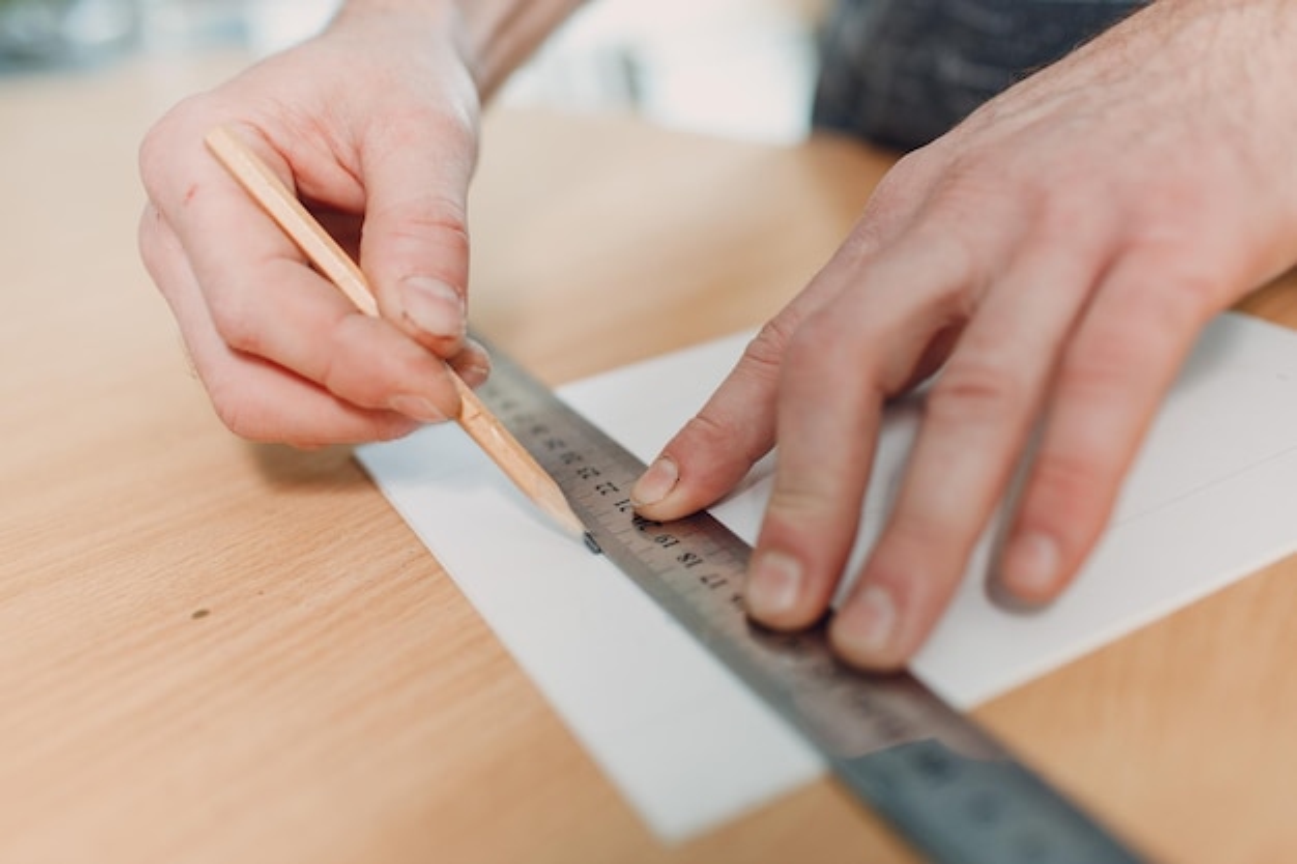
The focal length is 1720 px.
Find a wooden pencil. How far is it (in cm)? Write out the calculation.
Position in the image: (367, 305)
Edge pixels: (214, 131), (583, 533)
Span in pixels = sqrt((583 - 214)**2 + (533 - 131)**2) = 546 px
Real span ~ 11.8 cm
Distance from the camera = focal length * real span / span in pixels = 1720 * 11.8 / 546 = 37.2 cm
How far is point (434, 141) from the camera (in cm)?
40.3
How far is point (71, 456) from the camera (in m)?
0.43
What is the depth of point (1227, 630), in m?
0.31
